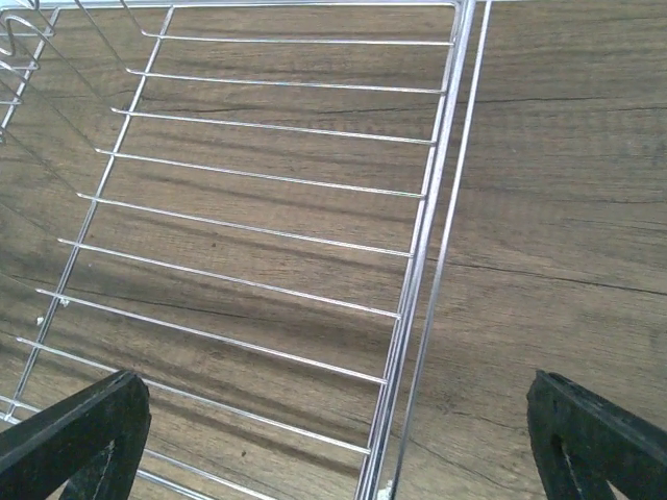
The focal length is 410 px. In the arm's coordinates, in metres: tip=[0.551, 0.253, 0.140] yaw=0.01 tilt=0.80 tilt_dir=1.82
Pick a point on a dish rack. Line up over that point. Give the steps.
Dish rack: pixel (19, 39)
Spot straight below the gripper: (392, 393)
Gap right in the picture ≈ -0.313 m
Gap up in the picture ≈ 0.289 m
Picture right, in the arm's axes = (cos(yaw), sin(yaw)) = (cos(0.01), sin(0.01)) = (1.000, 0.010)
Picture up, in the arm's axes = (-sin(yaw), cos(yaw)) = (-0.010, 1.000)
Move = gap right × picture right + gap up × picture up = -0.313 × (1.000, 0.010) + 0.289 × (-0.010, 1.000) = (-0.316, 0.286) m
Target = tip + move = (0.551, 0.253) + (-0.316, 0.286) = (0.235, 0.539) m
Distance to move = √((-0.316)² + 0.286²) = 0.426 m
Already lined up (within 0.02 m)? 0.426 ≥ 0.02, so no
